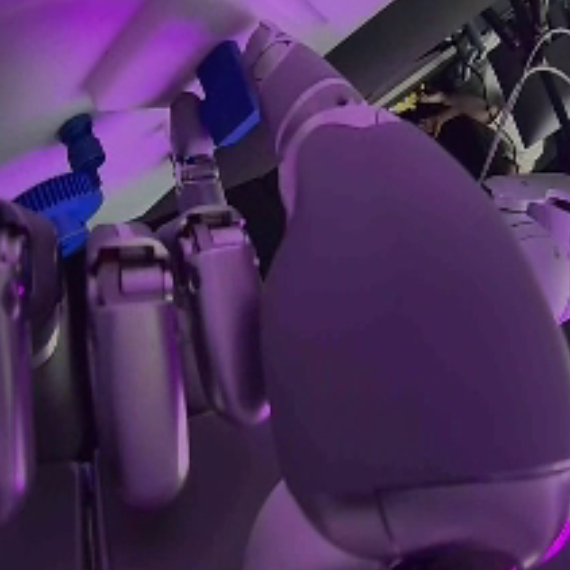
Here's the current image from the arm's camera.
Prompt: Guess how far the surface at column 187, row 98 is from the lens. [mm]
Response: 132 millimetres

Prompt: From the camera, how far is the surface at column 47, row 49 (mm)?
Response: 76 millimetres

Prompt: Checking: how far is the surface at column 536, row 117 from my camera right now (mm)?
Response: 1147 millimetres

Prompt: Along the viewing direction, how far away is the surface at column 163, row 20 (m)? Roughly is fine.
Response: 0.09 metres

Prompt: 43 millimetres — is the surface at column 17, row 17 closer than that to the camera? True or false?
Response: false

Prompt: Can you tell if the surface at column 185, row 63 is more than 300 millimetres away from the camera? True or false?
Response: false

